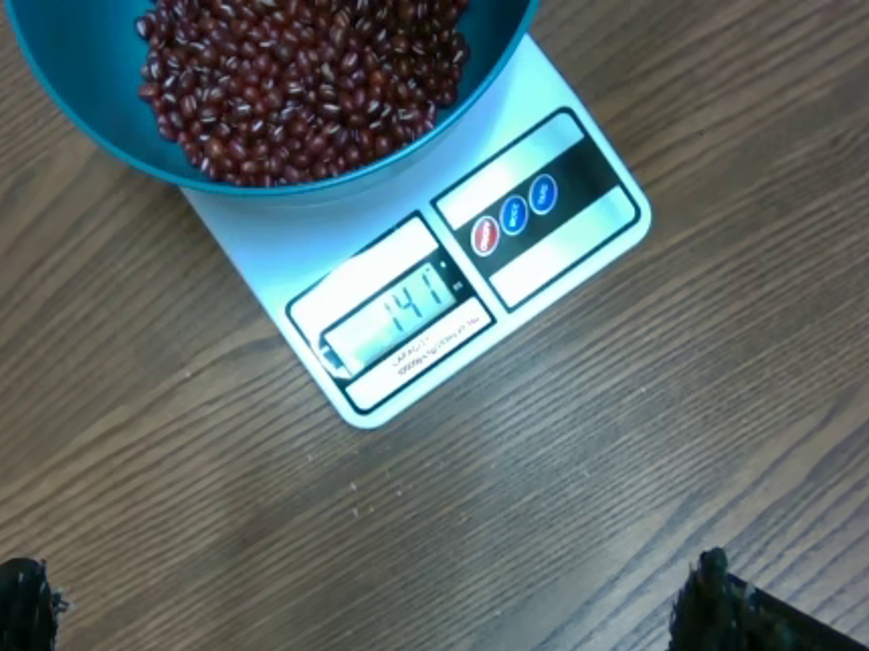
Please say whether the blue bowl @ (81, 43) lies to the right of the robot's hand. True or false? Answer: false
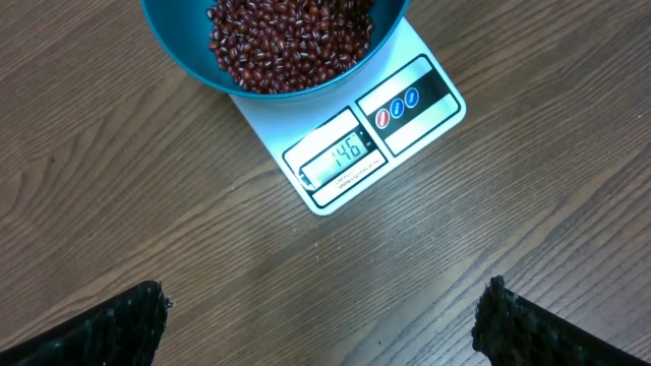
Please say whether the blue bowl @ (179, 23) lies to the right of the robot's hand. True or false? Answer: false
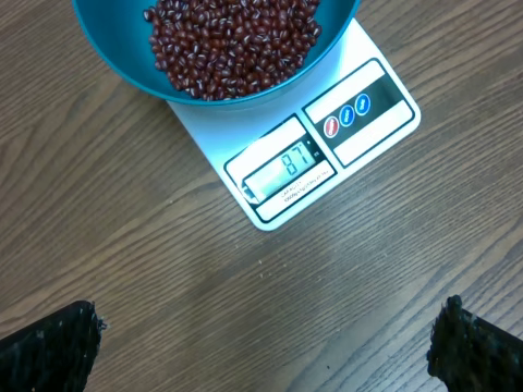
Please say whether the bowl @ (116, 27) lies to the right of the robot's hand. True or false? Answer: false
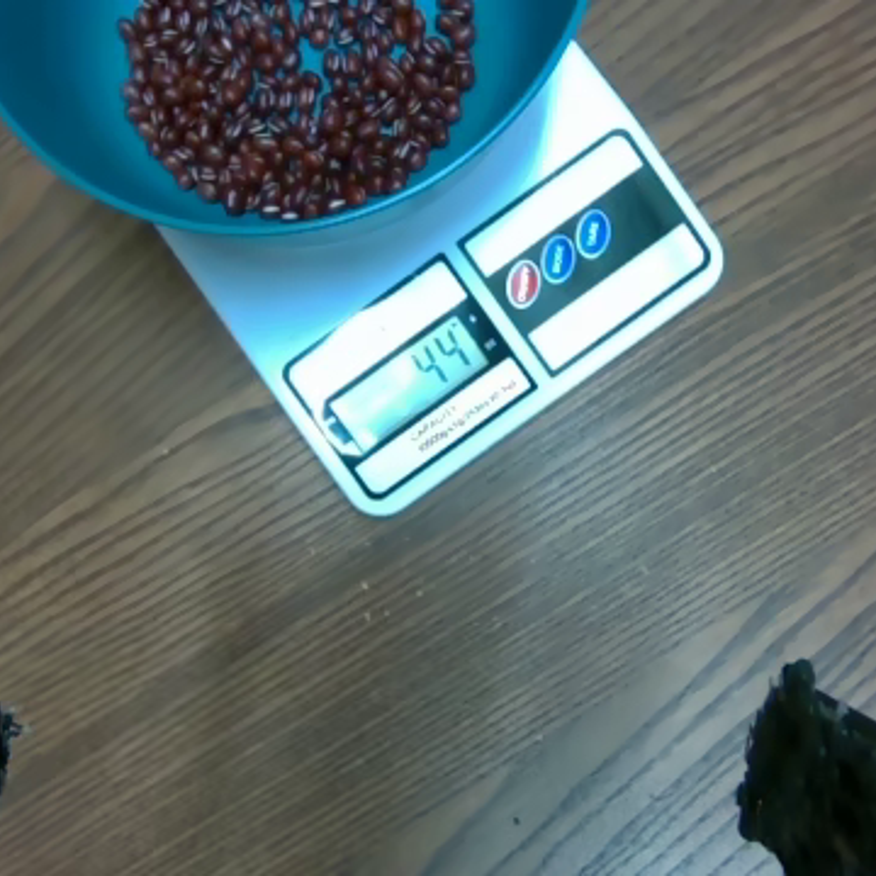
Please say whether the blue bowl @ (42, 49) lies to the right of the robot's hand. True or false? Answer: false
